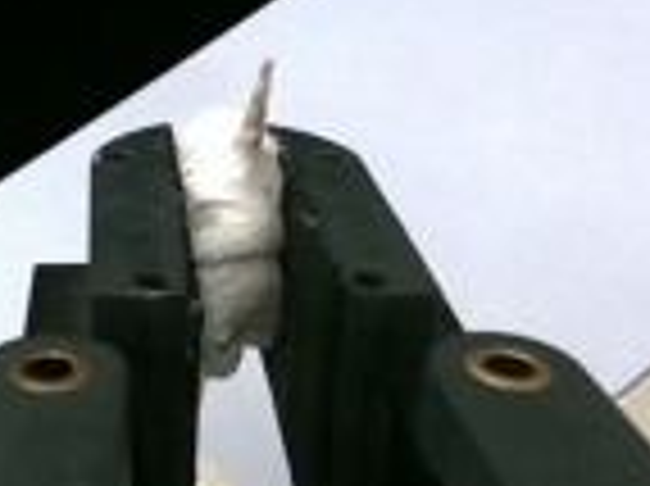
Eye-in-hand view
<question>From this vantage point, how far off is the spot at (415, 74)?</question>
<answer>Roughly 393 millimeters.</answer>
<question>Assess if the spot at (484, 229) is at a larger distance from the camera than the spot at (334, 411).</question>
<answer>Yep.</answer>
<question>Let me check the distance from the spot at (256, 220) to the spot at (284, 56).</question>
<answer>Roughly 364 millimeters.</answer>
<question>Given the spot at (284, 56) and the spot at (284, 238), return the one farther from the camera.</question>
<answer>The spot at (284, 56).</answer>
